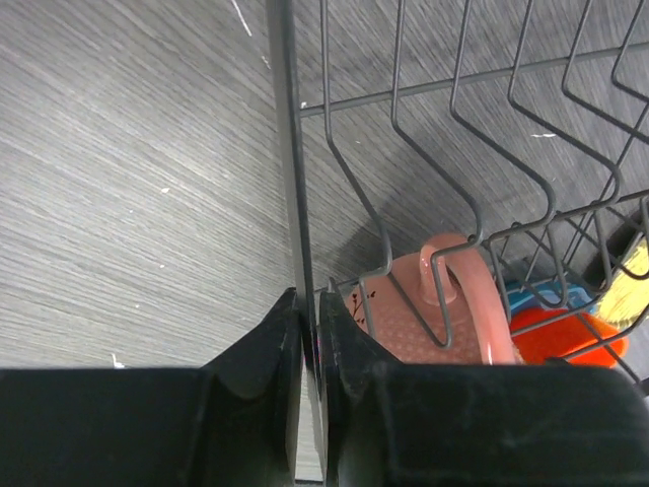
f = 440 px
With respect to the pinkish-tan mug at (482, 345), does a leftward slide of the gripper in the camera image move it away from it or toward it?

away from it

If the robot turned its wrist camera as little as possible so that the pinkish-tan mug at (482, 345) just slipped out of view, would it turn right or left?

left

